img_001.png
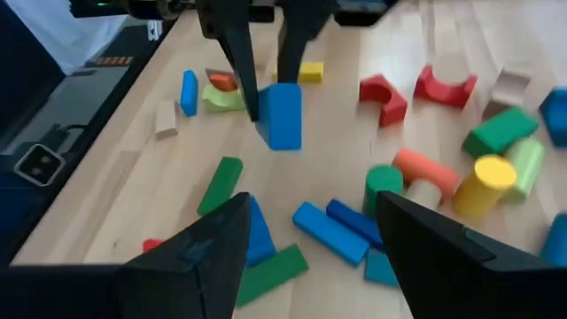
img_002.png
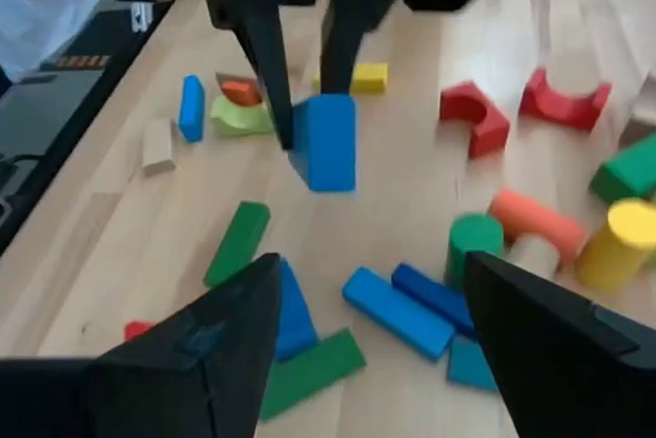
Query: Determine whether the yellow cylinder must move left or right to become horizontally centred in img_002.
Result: left
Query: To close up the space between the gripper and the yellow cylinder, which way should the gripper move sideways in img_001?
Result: right
